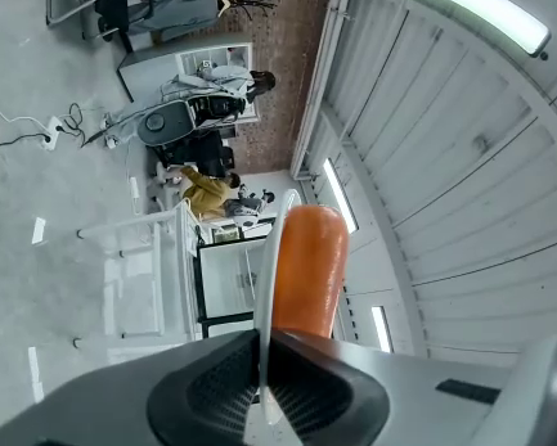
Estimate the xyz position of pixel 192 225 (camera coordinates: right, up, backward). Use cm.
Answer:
(-55.3, -1.2, -117.2)

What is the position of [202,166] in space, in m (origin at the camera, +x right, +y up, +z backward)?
(-0.980, 0.755, -2.380)

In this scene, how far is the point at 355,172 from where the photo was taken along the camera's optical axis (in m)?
2.560

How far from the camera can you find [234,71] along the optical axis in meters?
1.286

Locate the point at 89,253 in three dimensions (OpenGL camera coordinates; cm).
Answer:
(-130.7, -19.7, -98.1)

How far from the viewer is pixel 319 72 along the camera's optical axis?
2.450m

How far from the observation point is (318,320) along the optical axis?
10.8 centimetres

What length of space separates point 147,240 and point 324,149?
3.387 metres

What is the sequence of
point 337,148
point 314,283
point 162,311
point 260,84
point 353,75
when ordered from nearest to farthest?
point 314,283, point 162,311, point 260,84, point 353,75, point 337,148

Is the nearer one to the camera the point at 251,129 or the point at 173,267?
the point at 173,267

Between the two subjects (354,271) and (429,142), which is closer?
(429,142)

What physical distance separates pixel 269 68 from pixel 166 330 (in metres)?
3.322

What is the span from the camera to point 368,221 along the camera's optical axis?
108.59 inches

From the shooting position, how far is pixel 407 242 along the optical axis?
2.087 meters

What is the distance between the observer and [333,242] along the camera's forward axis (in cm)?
10.7

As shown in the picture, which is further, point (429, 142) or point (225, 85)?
point (429, 142)

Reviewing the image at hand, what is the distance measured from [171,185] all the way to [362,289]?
3.514 m

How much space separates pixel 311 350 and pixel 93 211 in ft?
5.685

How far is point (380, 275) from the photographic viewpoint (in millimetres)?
2633

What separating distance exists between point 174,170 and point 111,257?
1.452 meters

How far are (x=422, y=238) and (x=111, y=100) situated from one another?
3499mm

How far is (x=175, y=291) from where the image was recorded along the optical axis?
105.1cm

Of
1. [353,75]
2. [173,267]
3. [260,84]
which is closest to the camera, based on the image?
[173,267]
